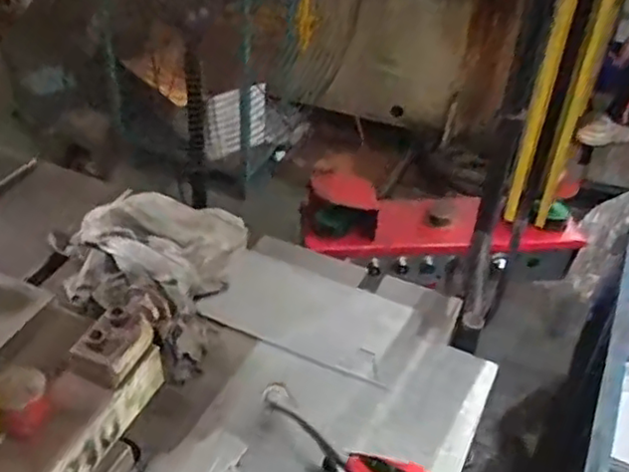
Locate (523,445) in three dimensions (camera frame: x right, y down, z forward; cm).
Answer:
(65.2, 65.5, 208.4)

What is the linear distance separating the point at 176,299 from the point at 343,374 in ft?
0.73

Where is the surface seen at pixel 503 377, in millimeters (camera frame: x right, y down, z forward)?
(623, 468, 2199)

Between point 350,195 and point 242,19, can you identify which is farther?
point 242,19

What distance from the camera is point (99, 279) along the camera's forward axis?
0.82 metres

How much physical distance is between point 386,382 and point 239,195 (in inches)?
87.58

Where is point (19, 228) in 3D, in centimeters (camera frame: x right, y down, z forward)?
(-40.7, -1.0, 91.9)

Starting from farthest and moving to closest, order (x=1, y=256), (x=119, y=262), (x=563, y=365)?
(x=563, y=365)
(x=1, y=256)
(x=119, y=262)

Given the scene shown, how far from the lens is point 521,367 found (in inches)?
85.72

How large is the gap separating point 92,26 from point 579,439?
7.702ft

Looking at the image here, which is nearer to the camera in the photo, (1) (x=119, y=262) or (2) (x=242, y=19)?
(1) (x=119, y=262)

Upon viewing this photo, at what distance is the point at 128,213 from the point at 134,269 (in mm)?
81

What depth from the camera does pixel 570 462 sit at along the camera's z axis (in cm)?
210.5

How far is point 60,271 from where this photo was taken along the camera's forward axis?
88.0 centimetres

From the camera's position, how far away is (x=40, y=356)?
0.57 metres

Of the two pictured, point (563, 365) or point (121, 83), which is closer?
point (563, 365)

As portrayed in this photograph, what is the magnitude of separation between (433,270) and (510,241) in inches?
6.70

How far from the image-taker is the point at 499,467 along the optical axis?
2038 millimetres

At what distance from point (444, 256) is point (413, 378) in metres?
0.64

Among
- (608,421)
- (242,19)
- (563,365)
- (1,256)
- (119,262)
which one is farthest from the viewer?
(242,19)

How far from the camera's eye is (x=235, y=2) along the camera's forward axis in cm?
259.0

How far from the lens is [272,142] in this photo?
287.0cm

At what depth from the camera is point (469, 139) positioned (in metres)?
2.88
